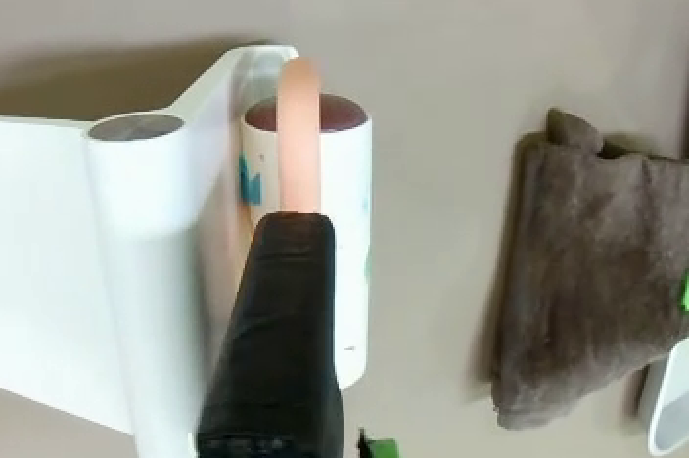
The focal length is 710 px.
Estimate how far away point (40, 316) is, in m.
0.213
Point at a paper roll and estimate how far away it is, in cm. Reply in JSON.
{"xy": [145, 198], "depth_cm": 15.8}
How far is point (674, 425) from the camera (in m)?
0.543
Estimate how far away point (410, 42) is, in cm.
28.0
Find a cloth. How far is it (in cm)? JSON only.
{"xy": [615, 228], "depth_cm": 34.7}
